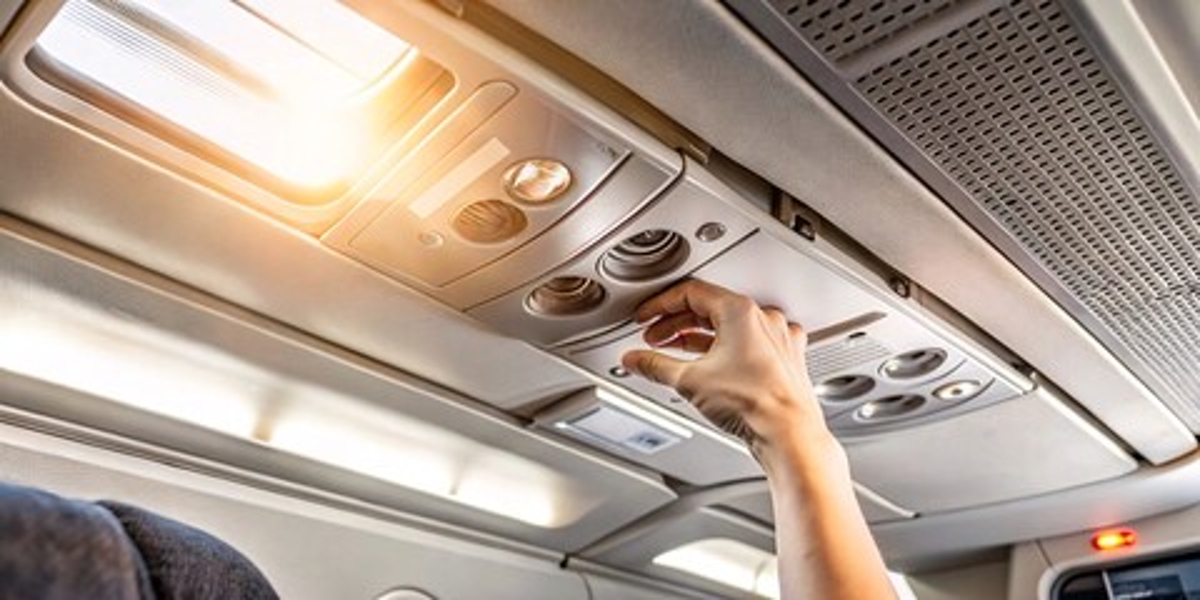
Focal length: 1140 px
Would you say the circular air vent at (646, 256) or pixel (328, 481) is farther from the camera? pixel (328, 481)
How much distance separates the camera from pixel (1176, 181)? ~63.5 cm
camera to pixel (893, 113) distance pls ~59.8 cm
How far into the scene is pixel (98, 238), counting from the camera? ~67.0 cm
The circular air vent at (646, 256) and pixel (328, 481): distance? ~36.7 cm
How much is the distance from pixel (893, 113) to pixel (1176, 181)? ~17.4 cm
